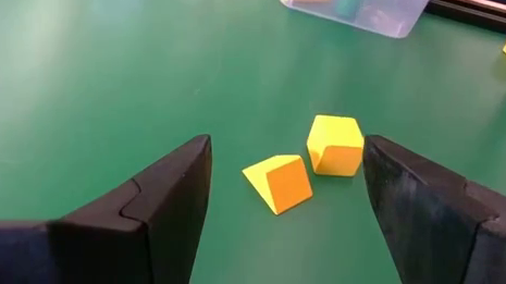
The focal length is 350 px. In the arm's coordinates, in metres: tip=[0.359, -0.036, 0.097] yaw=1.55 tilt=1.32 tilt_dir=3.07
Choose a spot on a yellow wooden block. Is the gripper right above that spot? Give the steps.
Yellow wooden block: at (276, 175)
Going straight down, the gripper lands: below the picture
Error right in the picture ≈ 0.016 m
Error up in the picture ≈ 0.071 m
Picture right, in the arm's axes = (cos(yaw), sin(yaw)) = (cos(1.55), sin(1.55)) = (0.021, 1.000)
Picture up, in the arm's axes = (-sin(yaw), cos(yaw)) = (-1.000, 0.021)
Move = error right × picture right + error up × picture up = 0.016 × (0.021, 1.000) + 0.071 × (-1.000, 0.021) = (-0.071, 0.017) m
New position = tip + move = (0.359, -0.036) + (-0.071, 0.017) = (0.288, -0.019) m
Distance to move = √((-0.071)² + 0.017²) = 0.073 m
Lined up (within 0.02 m)? 0.073 ≥ 0.02, so no
